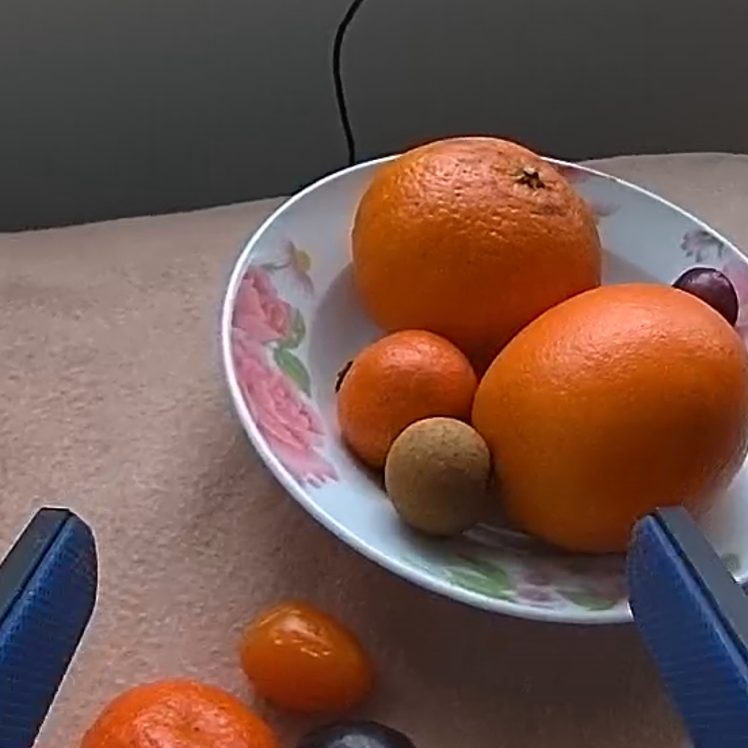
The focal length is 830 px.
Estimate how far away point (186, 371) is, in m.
0.24
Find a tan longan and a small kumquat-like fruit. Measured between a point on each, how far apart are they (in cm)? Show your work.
Tan longan: pixel (441, 474), depth ~ 17.7 cm
Small kumquat-like fruit: pixel (305, 657), depth ~ 16.4 cm
Gap in the image plane ~ 4.7 cm
Depth gap = 17.7 - 16.4 = 1.3 cm
Straight-line distance = sqrt(gap in the image plane**2 + depth gap**2) = sqrt(4.7**2 + 1.3**2) = 4.9 cm
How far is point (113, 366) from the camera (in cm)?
24.0
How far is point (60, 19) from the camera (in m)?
0.36
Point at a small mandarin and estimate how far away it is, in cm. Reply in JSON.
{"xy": [407, 393], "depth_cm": 19.9}
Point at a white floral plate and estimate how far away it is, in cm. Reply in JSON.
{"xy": [264, 346], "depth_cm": 22.1}
